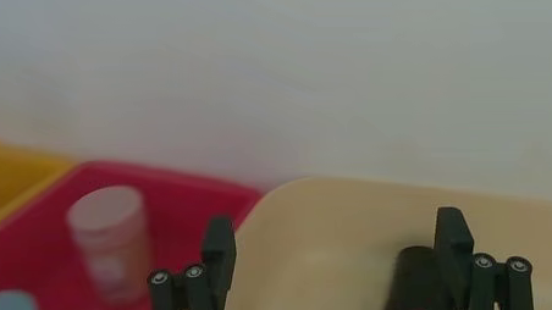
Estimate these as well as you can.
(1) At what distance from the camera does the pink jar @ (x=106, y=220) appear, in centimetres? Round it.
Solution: 33cm
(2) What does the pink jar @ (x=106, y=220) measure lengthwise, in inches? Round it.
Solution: 3in
